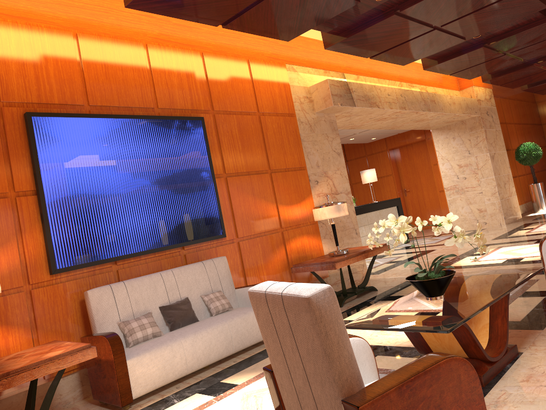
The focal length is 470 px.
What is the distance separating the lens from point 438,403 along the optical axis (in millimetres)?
1696

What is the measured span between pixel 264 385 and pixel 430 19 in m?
4.72

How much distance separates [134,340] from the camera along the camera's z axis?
13.2ft

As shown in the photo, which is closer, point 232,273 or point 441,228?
point 441,228

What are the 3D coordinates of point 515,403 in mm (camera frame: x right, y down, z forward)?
(1310, 1173, 2548)

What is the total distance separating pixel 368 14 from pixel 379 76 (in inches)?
143

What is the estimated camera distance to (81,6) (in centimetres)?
486

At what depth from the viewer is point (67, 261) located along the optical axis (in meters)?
4.20

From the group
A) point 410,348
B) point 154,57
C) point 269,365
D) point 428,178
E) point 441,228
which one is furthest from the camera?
point 428,178

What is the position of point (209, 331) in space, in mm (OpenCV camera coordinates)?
(-581, 1323, 4311)

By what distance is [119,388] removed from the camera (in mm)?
3623

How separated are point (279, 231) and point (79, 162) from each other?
278 cm

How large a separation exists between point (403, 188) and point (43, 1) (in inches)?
488

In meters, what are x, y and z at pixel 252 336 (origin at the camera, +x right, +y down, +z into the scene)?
(-0.20, 1.47, 4.63)

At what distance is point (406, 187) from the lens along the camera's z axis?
15.0 metres

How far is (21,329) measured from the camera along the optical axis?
3.88 m

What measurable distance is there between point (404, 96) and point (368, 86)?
124cm

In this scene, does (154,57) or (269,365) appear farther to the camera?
(154,57)

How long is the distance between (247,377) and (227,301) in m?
1.06

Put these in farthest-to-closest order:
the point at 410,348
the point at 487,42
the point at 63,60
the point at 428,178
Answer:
the point at 428,178 → the point at 487,42 → the point at 63,60 → the point at 410,348

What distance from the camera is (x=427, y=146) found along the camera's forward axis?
1405cm

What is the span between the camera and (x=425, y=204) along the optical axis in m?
14.6

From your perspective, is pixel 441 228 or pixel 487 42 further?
pixel 487 42
